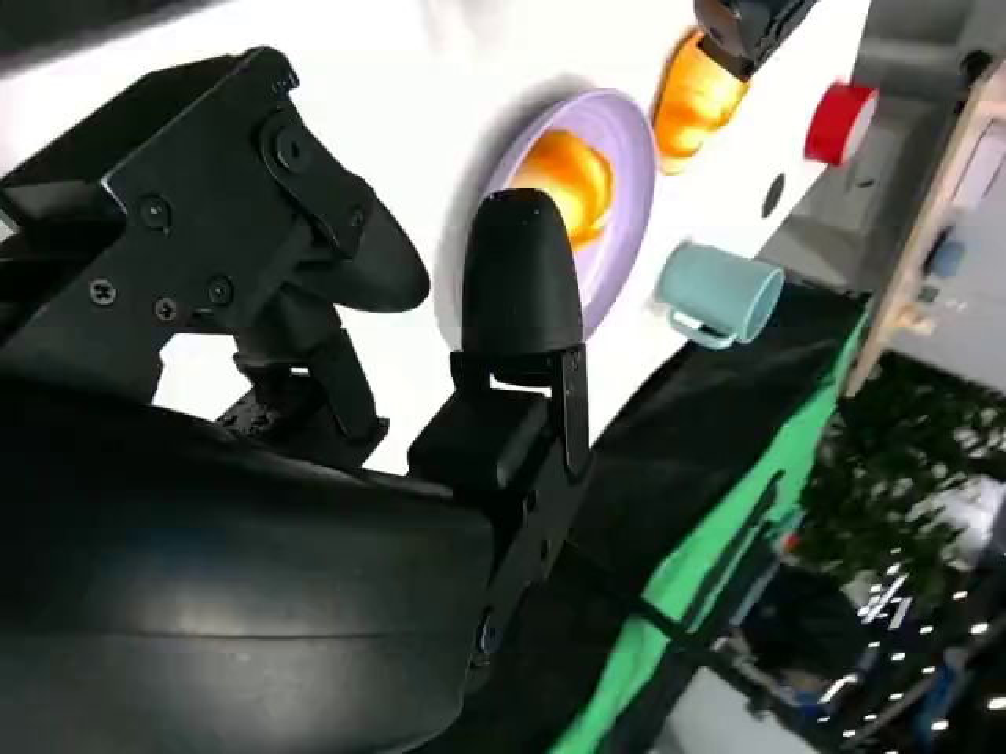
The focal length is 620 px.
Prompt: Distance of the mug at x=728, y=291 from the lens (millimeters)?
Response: 562

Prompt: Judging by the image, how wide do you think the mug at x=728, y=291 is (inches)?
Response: 4.5

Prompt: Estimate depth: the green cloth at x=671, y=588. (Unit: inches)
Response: 34.7

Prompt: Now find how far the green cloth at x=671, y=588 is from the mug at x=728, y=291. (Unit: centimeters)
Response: 49.8

